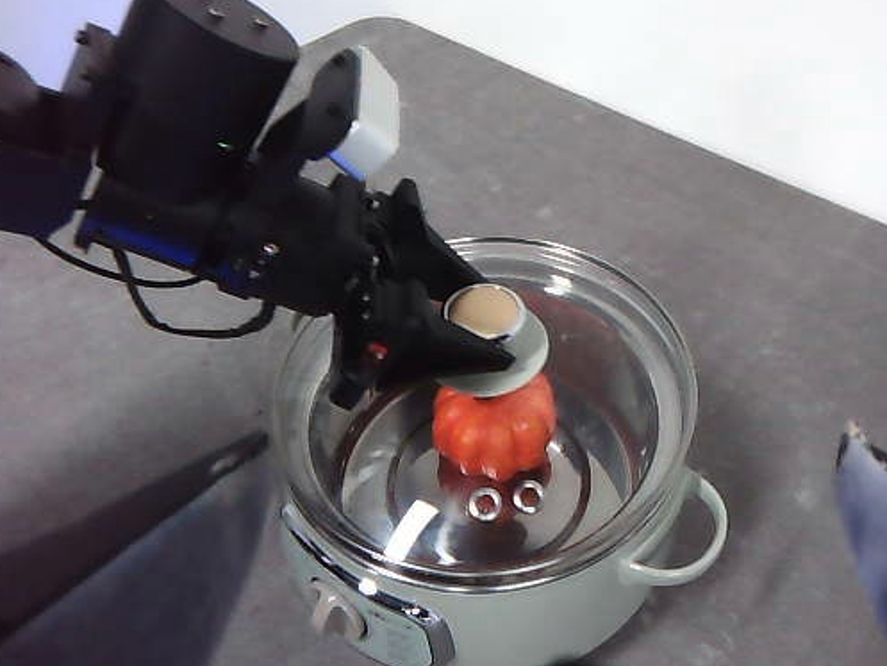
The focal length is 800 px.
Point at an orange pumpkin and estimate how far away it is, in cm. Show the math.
Pixel: (495, 429)
Edge pixels: (435, 441), (557, 424)
Apparent size = sqrt((557 - 435)^2 + (441 - 424)^2) = 123 px
Real size ≈ 7.8 cm
Distance from the camera = focal length * real size / apparent size = 800 * 7.8 / 123 = 50.7 cm
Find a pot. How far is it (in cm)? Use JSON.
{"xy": [563, 625], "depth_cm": 43.1}
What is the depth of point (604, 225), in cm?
79.3
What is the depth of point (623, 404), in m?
0.54
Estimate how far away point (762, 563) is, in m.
0.55
